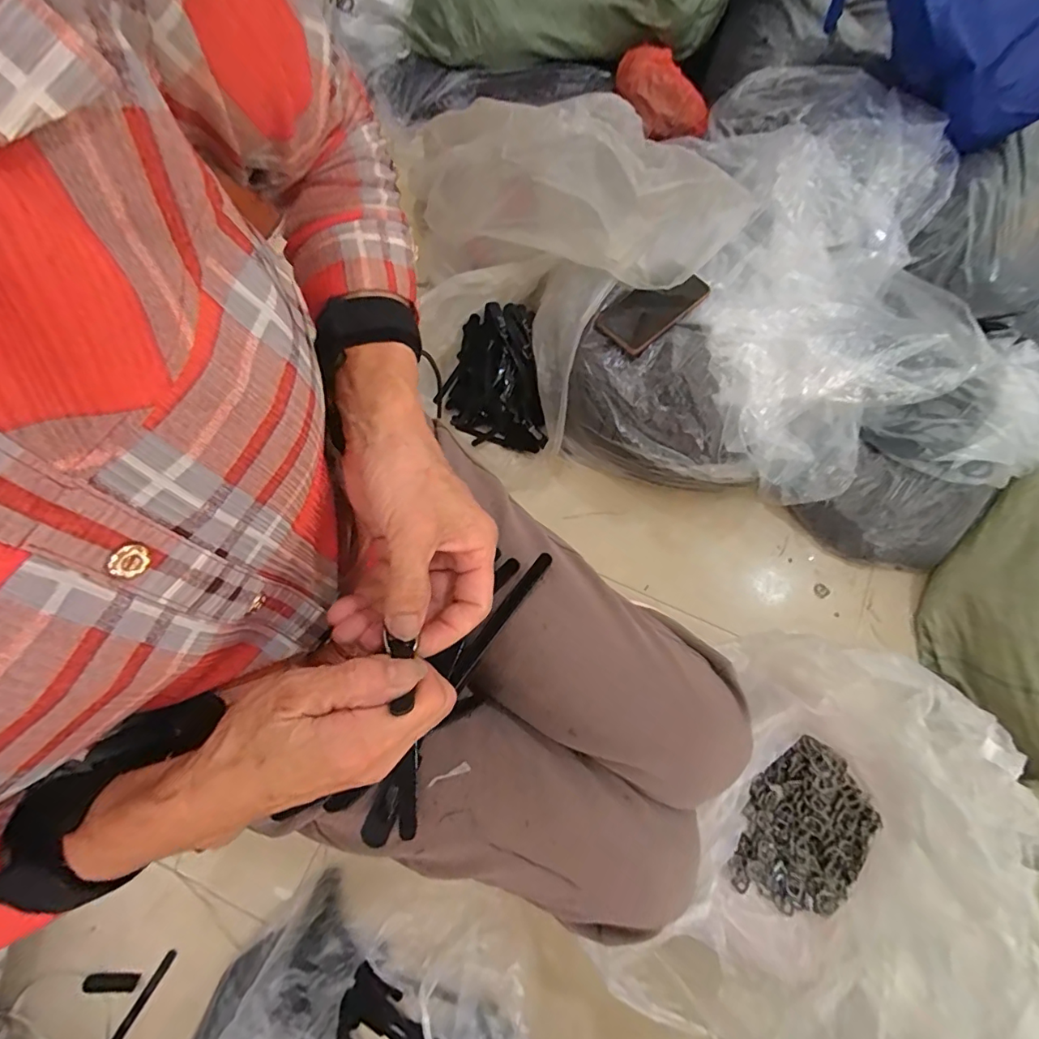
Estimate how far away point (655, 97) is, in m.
0.85
